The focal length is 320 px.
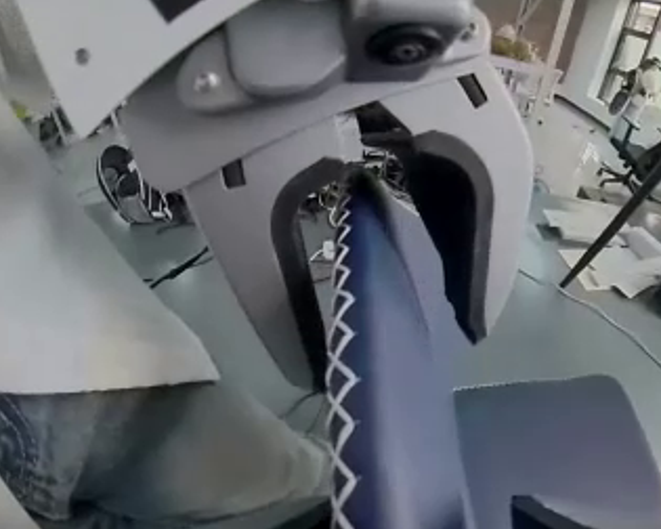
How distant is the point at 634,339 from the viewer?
88.7 centimetres

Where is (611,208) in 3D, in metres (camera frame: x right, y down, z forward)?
(2.053, -0.554, 1.831)

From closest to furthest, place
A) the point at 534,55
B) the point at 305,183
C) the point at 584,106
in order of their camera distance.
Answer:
the point at 305,183 < the point at 534,55 < the point at 584,106

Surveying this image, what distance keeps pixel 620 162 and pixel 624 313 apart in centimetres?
323.9

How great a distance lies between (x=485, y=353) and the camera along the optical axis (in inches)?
38.44

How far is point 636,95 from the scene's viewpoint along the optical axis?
3.252m

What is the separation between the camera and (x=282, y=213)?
0.344 feet

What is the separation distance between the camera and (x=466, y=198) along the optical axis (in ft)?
0.348

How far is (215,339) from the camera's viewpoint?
1.162 meters

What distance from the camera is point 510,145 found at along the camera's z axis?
0.095 meters

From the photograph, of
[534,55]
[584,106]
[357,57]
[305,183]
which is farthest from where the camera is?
[584,106]

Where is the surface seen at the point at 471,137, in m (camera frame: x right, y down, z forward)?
(0.042, -0.043, 0.095)

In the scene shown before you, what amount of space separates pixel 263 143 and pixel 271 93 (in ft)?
0.050

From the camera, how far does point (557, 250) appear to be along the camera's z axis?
52.56 inches

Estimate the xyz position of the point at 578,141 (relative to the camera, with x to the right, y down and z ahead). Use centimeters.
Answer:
(301.7, -179.2, 329.5)

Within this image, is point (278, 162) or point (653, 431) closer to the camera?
point (278, 162)

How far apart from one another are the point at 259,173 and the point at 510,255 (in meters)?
0.091

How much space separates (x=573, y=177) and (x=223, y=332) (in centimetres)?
325.0

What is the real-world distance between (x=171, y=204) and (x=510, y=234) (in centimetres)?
199.3

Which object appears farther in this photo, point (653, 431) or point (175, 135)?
point (653, 431)

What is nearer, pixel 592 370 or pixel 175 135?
pixel 175 135

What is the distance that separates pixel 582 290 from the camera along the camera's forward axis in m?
1.114

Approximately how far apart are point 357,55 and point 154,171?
66 millimetres
